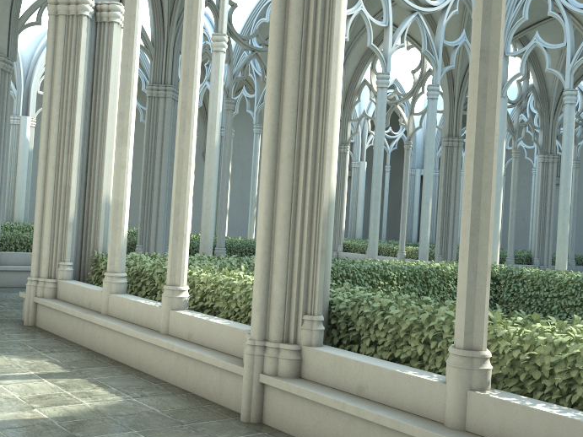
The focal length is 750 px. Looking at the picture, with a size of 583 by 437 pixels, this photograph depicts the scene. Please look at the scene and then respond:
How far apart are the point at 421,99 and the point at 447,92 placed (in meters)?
14.3

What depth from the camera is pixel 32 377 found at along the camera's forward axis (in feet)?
20.7

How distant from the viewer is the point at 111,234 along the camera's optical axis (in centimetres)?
787

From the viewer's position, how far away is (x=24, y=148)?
21.5 meters

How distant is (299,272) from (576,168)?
21.7 metres

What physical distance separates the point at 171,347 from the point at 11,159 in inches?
672

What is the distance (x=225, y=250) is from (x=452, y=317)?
12133mm

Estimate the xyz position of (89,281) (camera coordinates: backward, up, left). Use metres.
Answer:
(-9.22, -0.78, 2.52)

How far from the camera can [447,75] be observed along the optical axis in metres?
20.8

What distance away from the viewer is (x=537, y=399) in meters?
4.34

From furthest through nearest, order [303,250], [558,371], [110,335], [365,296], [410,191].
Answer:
[410,191] → [110,335] → [365,296] → [303,250] → [558,371]

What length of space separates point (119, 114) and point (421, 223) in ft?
23.2

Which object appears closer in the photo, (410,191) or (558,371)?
(558,371)

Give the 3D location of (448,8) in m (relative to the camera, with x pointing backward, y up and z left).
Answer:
(-13.54, 3.77, -2.82)

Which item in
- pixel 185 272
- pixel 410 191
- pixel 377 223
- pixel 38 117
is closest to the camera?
pixel 185 272

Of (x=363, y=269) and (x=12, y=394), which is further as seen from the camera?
(x=363, y=269)

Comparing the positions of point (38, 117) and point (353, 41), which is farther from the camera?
point (38, 117)

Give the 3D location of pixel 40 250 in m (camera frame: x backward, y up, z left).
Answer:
(-9.04, -0.39, 3.07)

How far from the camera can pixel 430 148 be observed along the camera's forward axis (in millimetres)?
13459

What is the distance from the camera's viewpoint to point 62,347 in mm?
7715

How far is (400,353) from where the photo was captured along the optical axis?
518cm

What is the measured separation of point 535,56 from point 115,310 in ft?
62.5

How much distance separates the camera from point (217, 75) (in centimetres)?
1055
